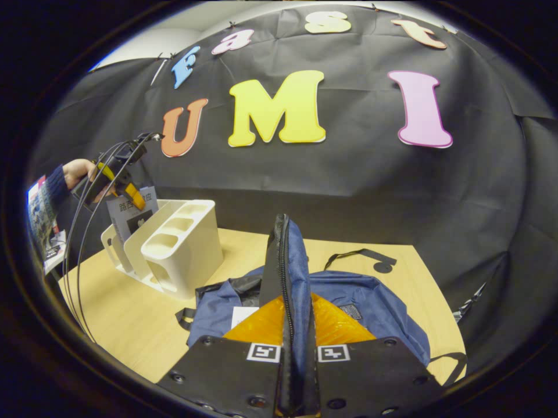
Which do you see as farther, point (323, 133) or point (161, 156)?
point (161, 156)

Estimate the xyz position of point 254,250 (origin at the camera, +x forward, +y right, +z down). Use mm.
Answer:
(582, -77, 145)

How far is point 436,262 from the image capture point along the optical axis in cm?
45.4

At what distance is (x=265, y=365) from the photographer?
0.048 meters

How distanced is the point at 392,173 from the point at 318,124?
0.888 ft

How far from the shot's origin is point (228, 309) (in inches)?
11.71

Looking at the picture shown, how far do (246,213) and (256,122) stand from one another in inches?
14.62

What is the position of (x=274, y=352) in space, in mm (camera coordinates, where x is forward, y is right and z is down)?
(57, -4, 66)

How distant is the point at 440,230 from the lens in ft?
1.419

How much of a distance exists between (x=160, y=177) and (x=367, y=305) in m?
1.006

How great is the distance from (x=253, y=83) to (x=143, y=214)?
62.2 cm

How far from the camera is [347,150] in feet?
1.637

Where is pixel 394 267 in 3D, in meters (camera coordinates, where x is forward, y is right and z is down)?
(0.432, 0.314, 0.176)

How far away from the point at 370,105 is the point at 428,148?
214 mm

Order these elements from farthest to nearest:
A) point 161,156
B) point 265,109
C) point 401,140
1. point 161,156
2. point 265,109
3. point 401,140

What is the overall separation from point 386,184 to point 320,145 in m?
0.231

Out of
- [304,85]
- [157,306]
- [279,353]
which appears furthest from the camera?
[304,85]

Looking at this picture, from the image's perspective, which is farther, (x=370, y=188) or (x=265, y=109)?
(x=265, y=109)

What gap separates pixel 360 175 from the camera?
1.646 ft

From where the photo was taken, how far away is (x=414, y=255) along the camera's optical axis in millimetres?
470

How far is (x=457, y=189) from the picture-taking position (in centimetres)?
37.0

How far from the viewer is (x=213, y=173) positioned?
711mm
